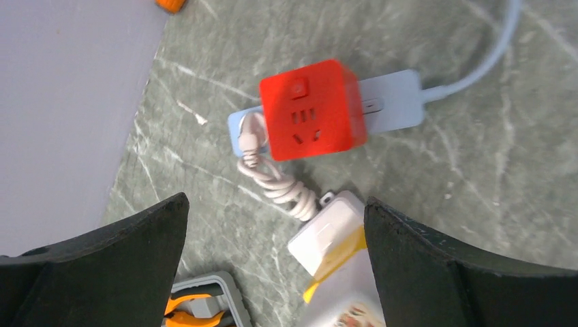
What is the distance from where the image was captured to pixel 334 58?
0.269m

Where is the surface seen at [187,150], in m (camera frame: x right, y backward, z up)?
(-0.119, -0.347, 0.018)

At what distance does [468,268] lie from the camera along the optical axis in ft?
0.206

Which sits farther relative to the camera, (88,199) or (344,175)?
(88,199)

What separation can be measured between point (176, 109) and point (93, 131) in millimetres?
96

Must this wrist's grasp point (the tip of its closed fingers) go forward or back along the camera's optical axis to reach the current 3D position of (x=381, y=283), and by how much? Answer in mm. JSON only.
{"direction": "back", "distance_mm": 30}

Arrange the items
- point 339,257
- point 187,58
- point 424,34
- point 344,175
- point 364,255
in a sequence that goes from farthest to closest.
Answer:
point 187,58, point 344,175, point 424,34, point 339,257, point 364,255

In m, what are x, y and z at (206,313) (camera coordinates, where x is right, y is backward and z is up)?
(-0.098, -0.351, -0.178)

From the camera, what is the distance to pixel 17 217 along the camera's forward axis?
0.315 m

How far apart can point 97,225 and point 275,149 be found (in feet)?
1.192

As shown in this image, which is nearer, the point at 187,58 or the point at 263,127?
the point at 263,127

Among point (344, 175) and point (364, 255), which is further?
point (344, 175)

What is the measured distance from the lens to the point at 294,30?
0.278m

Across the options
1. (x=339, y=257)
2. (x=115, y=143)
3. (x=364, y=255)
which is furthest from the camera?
(x=115, y=143)

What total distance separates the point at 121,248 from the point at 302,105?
0.139m

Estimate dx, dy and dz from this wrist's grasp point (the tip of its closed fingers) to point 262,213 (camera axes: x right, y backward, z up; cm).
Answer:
(-2.2, -17.3, -3.5)

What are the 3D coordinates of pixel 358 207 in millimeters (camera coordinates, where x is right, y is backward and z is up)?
(61, -255, -36)

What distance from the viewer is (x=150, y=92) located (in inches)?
13.95

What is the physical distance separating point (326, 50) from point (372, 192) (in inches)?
5.43

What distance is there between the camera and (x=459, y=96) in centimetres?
23.6

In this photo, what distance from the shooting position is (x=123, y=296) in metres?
0.089

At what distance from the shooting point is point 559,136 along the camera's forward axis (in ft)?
0.711

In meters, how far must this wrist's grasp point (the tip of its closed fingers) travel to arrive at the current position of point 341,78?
0.090

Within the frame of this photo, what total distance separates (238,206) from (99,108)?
189 millimetres

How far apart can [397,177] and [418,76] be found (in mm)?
88

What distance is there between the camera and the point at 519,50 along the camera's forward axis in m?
0.218

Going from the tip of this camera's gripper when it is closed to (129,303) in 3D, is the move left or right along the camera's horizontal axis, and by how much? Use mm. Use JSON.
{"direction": "left", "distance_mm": 44}
